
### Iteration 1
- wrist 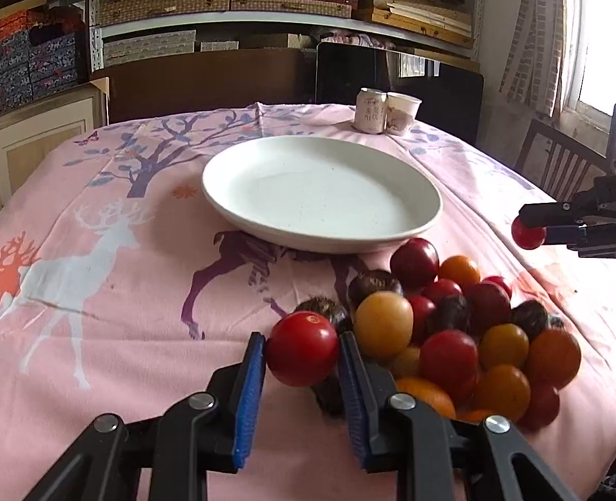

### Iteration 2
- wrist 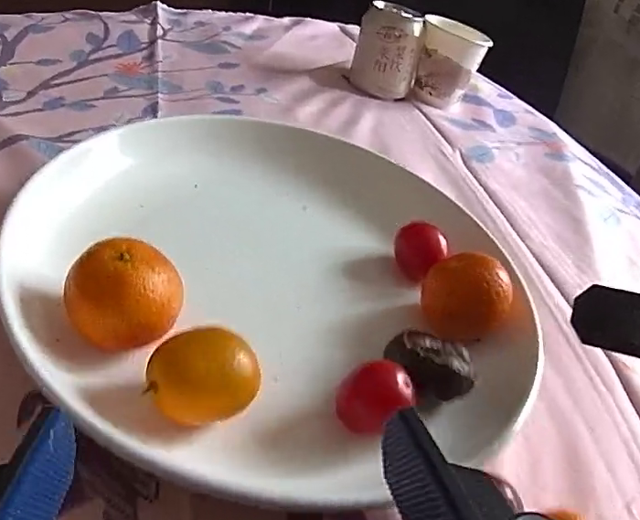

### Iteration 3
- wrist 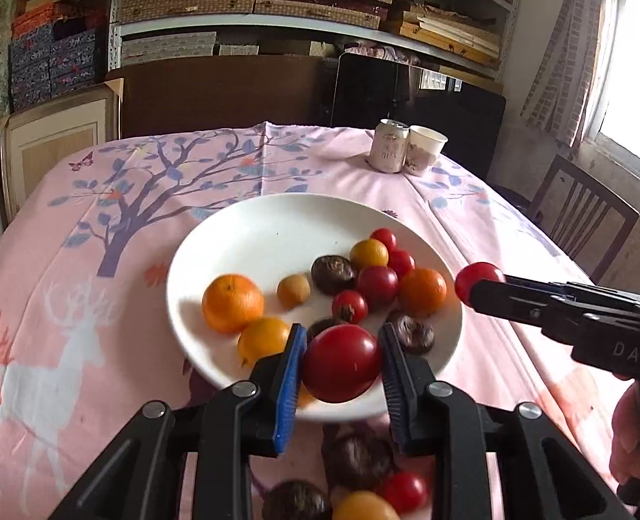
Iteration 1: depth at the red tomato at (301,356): 11 cm
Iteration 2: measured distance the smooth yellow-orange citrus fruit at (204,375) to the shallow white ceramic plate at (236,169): 18 cm
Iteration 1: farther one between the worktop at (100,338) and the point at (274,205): The point at (274,205)
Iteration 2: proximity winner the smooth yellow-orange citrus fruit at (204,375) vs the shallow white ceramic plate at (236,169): The smooth yellow-orange citrus fruit
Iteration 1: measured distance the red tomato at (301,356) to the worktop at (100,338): 16 cm
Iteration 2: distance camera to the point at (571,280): 37 cm
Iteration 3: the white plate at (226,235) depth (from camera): 29 cm
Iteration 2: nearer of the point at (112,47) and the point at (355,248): The point at (355,248)
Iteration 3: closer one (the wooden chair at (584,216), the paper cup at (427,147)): The paper cup
